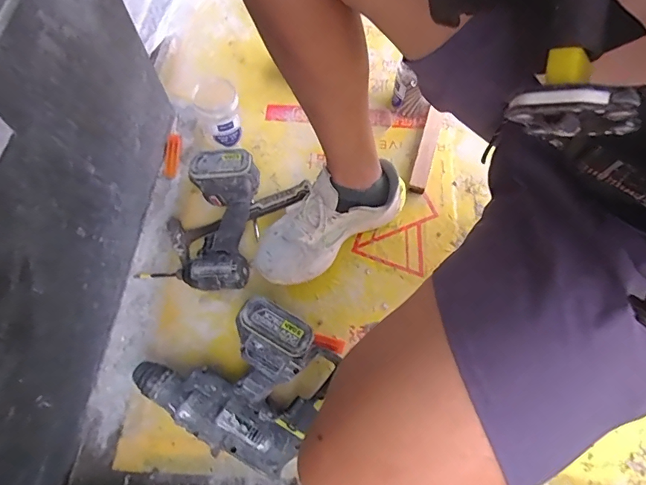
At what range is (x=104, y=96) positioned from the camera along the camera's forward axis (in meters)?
0.605

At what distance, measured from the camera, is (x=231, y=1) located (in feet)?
3.227

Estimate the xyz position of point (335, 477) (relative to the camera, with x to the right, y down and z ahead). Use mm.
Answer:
(10, 192, 339)

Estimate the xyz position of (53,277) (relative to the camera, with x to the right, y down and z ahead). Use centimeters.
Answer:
(-33.7, 4.3, 51.9)

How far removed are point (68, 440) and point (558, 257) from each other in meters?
0.642

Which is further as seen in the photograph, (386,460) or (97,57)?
(97,57)

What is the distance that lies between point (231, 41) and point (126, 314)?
2.041ft

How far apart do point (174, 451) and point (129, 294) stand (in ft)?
0.848

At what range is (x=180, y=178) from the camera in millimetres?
785

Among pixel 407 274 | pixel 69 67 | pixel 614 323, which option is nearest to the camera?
pixel 614 323

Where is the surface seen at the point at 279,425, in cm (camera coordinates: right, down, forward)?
(-5.9, 24.9, 56.3)

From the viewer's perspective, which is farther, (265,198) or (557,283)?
(265,198)

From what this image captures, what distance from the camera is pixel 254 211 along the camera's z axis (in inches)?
28.85

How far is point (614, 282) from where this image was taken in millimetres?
318

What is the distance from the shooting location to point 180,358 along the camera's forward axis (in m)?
0.639

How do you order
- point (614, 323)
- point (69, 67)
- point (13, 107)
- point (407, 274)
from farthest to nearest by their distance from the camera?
point (407, 274) > point (69, 67) > point (13, 107) > point (614, 323)

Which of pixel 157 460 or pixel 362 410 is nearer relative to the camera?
pixel 362 410

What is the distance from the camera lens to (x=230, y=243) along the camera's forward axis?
0.683 meters

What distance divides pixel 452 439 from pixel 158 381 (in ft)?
1.350

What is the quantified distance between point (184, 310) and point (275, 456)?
269mm

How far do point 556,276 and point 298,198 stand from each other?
480mm

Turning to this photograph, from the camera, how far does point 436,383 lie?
32.7 centimetres

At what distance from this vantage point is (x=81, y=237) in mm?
570
